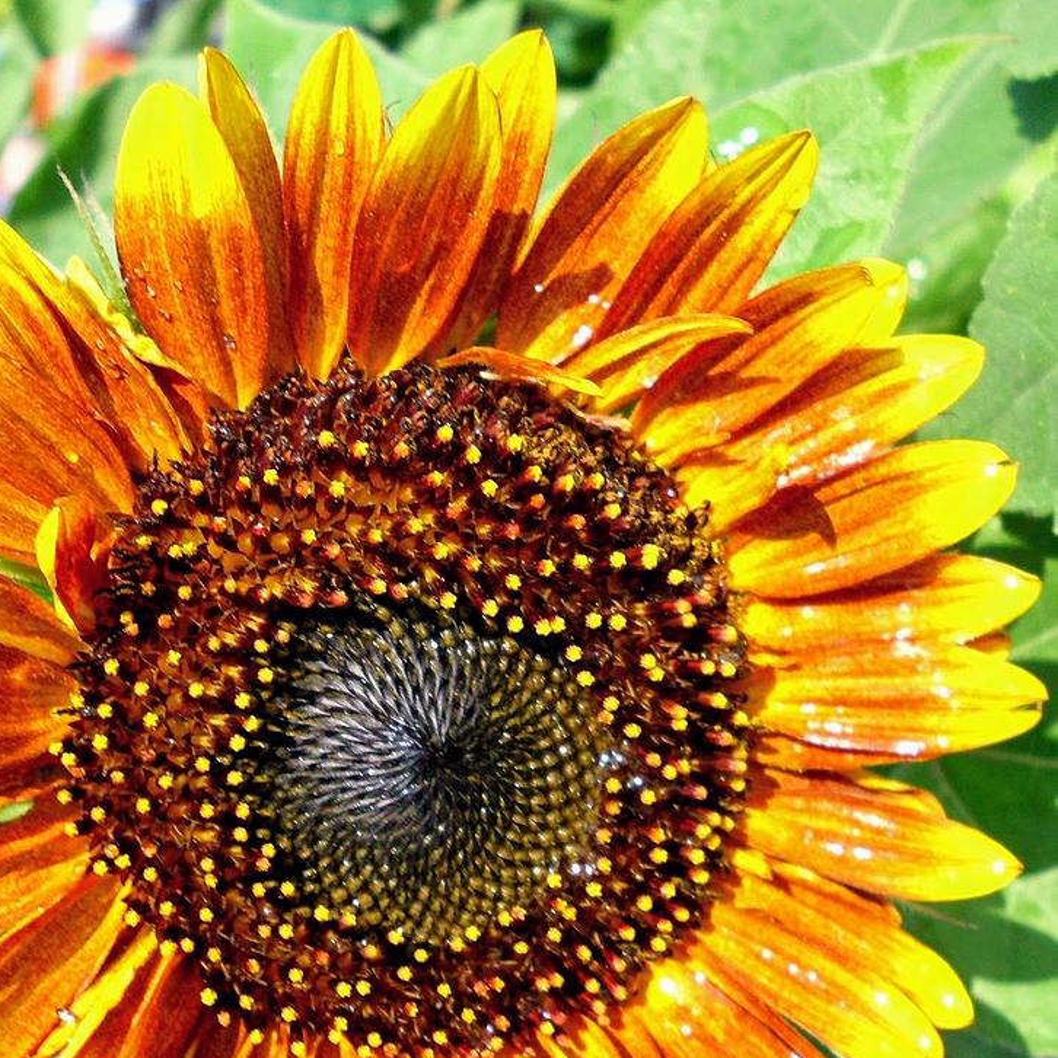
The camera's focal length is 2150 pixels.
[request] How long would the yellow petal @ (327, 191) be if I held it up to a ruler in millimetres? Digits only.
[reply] 40
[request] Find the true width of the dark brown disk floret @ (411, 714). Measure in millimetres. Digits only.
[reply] 87
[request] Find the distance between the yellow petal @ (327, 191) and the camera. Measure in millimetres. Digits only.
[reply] 253
